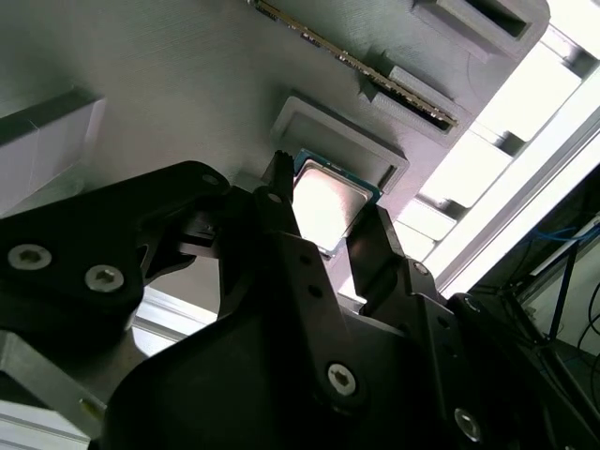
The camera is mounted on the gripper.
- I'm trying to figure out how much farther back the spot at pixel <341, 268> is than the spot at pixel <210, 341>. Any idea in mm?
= 133
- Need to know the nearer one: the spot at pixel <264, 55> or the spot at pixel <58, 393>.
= spot at pixel <58, 393>
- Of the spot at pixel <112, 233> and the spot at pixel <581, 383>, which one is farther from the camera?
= spot at pixel <581, 383>
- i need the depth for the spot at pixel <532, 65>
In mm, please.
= 152
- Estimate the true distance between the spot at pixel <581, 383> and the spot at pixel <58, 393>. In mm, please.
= 1856
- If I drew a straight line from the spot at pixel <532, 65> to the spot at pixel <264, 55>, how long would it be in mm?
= 111
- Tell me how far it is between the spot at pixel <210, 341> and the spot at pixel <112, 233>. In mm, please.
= 32
